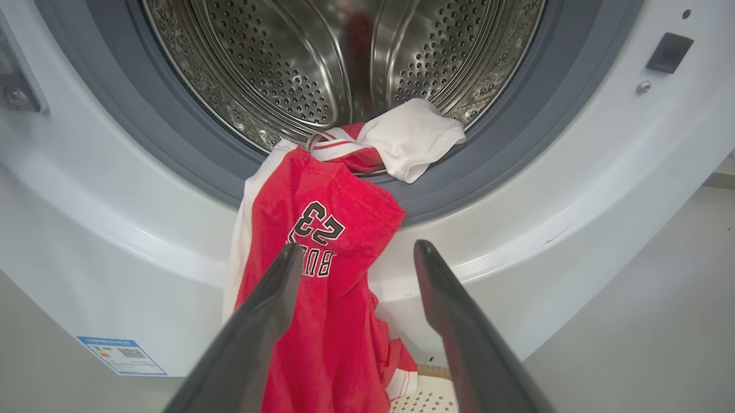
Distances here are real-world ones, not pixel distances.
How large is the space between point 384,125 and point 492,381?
0.834 feet

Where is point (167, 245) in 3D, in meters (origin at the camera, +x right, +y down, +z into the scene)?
(-0.175, 0.020, 0.240)

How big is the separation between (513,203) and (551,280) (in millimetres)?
109

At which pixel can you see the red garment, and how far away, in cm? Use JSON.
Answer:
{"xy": [344, 195], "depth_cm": 22.0}

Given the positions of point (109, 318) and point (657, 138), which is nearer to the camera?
point (657, 138)

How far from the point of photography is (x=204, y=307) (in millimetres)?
279

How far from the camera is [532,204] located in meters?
0.236

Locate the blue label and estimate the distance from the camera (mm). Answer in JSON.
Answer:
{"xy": [122, 355], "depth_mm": 344}

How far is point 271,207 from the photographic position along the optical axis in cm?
21.0

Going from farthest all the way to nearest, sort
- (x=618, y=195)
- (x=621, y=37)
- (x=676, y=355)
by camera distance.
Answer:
(x=676, y=355) → (x=618, y=195) → (x=621, y=37)

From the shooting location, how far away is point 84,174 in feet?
0.637

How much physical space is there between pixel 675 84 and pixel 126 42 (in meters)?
0.371

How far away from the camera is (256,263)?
207 mm

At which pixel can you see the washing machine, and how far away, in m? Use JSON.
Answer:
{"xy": [115, 258], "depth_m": 0.228}

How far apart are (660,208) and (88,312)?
0.551 meters

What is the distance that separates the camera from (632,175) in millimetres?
206

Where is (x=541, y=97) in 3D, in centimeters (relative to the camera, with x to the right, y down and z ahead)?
(11.8, -8.6, 18.7)

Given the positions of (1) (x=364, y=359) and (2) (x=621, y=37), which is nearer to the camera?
(2) (x=621, y=37)

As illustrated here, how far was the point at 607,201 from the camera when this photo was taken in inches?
8.61

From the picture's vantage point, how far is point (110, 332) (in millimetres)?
305
